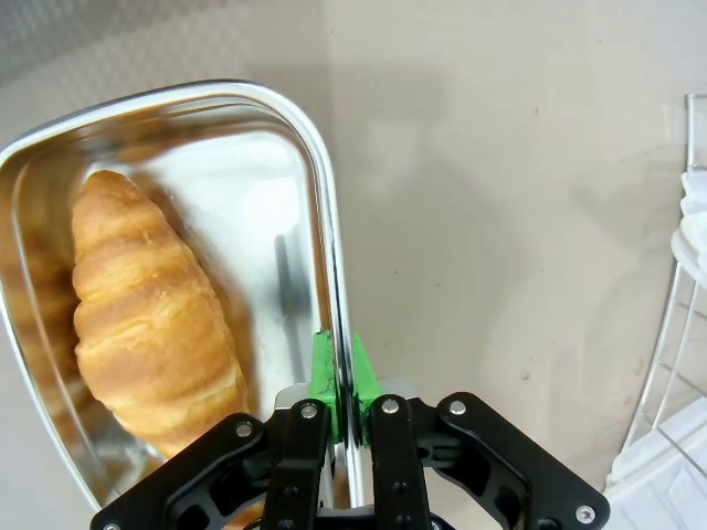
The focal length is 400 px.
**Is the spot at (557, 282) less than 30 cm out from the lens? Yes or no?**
yes

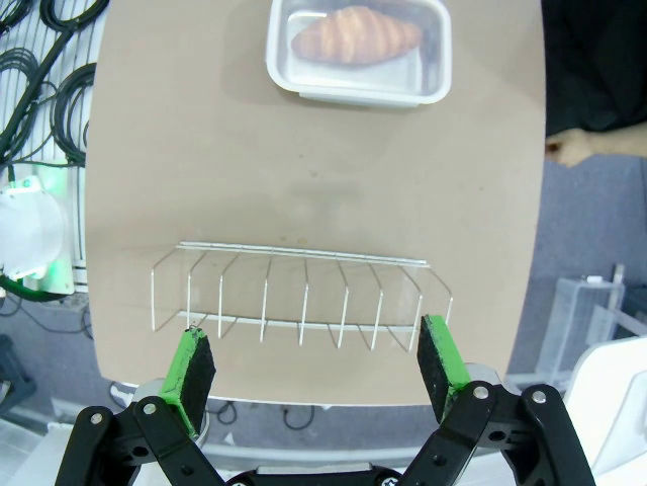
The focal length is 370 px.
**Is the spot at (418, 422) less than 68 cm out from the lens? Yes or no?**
no

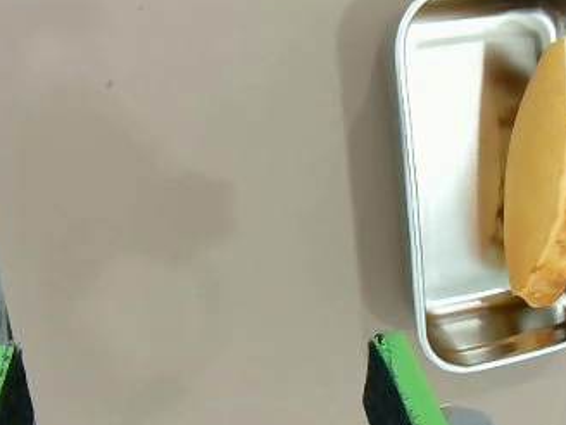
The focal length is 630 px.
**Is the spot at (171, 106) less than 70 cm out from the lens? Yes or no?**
yes

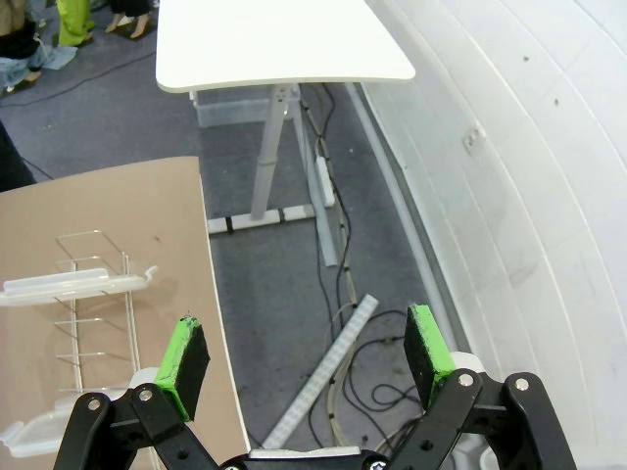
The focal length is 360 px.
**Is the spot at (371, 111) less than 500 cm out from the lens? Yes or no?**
yes

